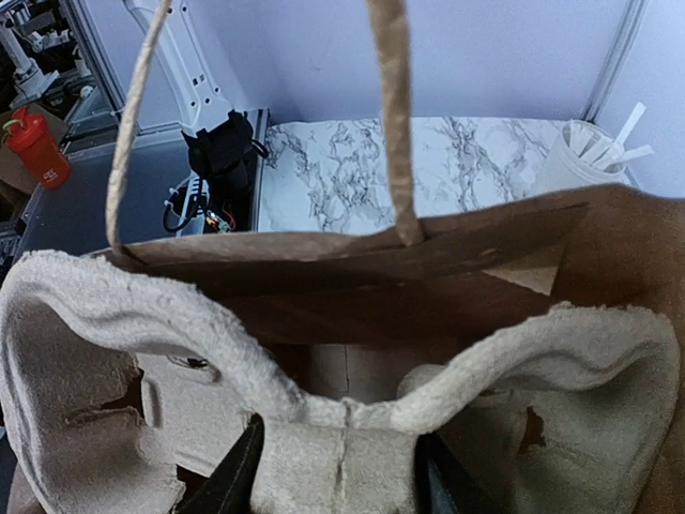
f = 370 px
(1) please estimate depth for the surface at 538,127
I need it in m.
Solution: 0.637 m, roughly.
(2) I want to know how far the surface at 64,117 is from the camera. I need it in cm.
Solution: I'd estimate 79.8 cm.
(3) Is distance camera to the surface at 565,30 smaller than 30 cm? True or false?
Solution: False
